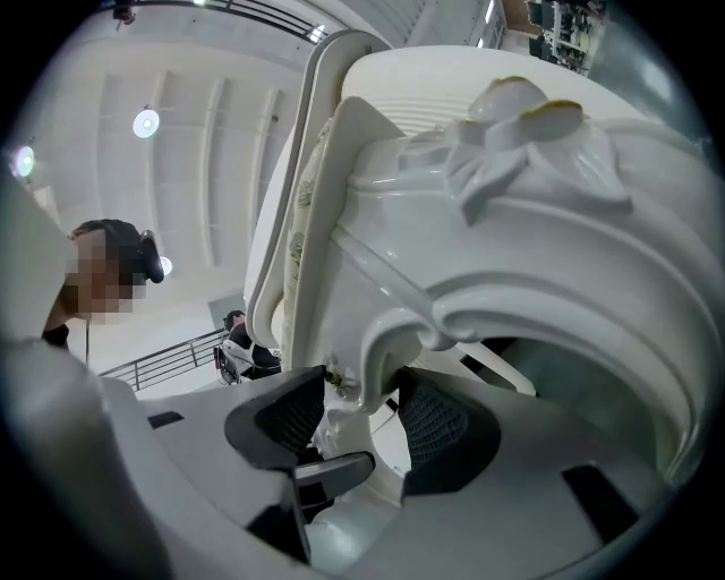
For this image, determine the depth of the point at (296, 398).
about 0.068 metres
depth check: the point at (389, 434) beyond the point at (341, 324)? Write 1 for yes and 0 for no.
1
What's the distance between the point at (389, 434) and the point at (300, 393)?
about 0.467 metres
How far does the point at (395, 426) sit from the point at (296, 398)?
about 0.435 metres
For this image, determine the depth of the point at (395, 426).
about 0.363 metres
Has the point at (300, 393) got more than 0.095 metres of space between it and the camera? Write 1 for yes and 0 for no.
0
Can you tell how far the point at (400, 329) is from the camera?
about 0.065 metres
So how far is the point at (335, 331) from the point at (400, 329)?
about 0.038 metres
